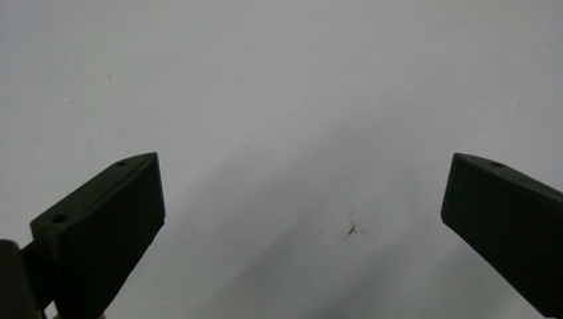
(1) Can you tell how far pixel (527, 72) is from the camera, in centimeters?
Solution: ~14.8 cm
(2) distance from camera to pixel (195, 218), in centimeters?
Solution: ~15.0 cm
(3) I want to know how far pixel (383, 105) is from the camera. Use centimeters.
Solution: ~15.6 cm
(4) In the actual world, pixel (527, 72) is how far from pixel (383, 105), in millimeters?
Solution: ~74 mm
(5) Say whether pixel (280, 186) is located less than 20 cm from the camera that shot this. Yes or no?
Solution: Yes
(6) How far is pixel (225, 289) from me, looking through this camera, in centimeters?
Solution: ~13.4 cm
